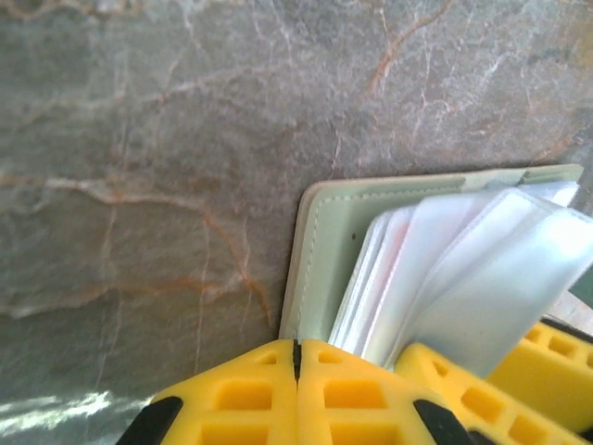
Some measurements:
**Question:** Aligning with the card holder located at (329, 232). Lateral correction? Vertical correction? No need to be exact.
**Answer:** Right 0.01m, up 0.03m

**Question:** Advance the TCP 0.019m along its approach direction: would it remain short of the card holder located at (329, 232)? Answer yes or no.
**Answer:** No

